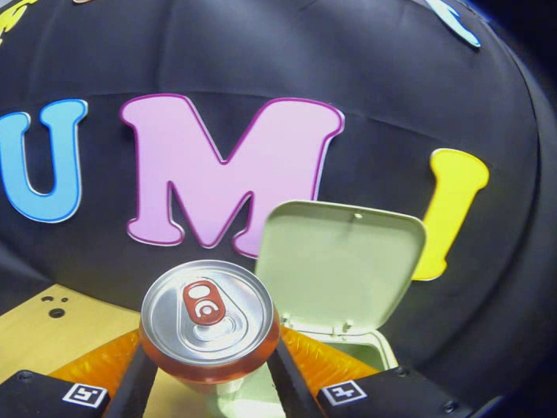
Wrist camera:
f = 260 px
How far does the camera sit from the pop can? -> About 8 centimetres.
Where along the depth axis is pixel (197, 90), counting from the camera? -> About 33 centimetres.
